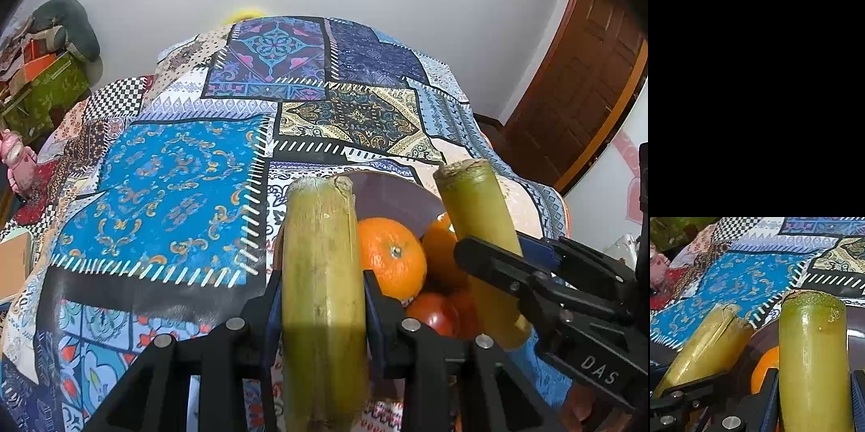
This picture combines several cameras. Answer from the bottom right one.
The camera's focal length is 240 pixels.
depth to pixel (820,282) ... 0.306 m
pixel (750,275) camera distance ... 0.370 m
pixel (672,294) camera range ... 0.854 m
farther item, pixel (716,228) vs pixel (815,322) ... pixel (716,228)
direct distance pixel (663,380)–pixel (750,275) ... 0.242 m
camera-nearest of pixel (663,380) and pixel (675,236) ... pixel (663,380)
